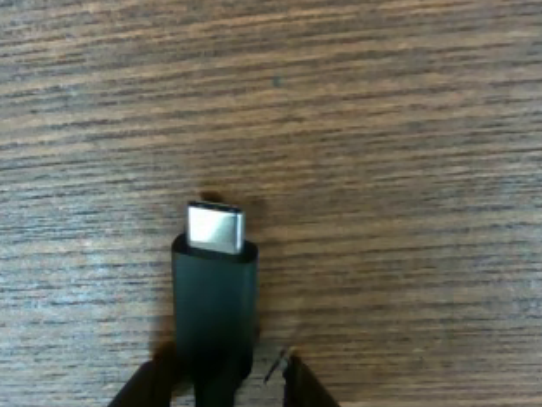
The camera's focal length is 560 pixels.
How far into the scene is the spot at pixel (x=385, y=279), counting from the camera in mm? Leave out the unit.

86

Distance between the spot at pixel (x=355, y=297) and the spot at pixel (x=385, y=279) please
Report lengths in mm. Leave out the unit.

5

Along the viewing direction, how far away is the spot at pixel (x=64, y=45) in mm? Leave out the unit.

69

Depth estimate for the spot at pixel (x=477, y=300), please. Report lengths in mm. Leave out the unit.

88

Say how far the spot at pixel (x=374, y=222) is from the spot at pixel (x=64, y=45). Report lengths in mm. Leave out the unit.

48

If I drew a straight line from the spot at pixel (x=407, y=120) to the spot at pixel (x=477, y=300), how long would it be in mm? Leave out the unit.

32

